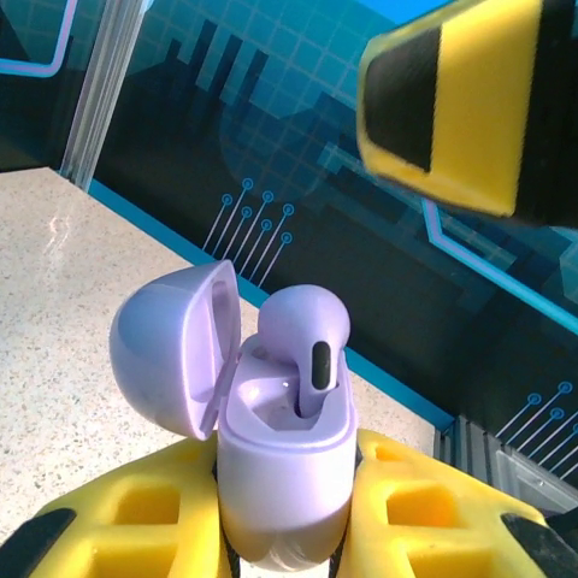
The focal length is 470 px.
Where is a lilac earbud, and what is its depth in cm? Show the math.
Location: (301, 319)
Edges: (282, 290), (335, 383)
Size in pixels = √((335 − 282)² + (383 − 290)²) = 107 px
True size ≈ 1.9 cm
Distance = focal length × true size ÷ size in pixels = 470 × 1.9 ÷ 107 = 8.3 cm
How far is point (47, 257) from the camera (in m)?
0.56
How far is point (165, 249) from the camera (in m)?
0.70
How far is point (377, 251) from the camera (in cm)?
67.3
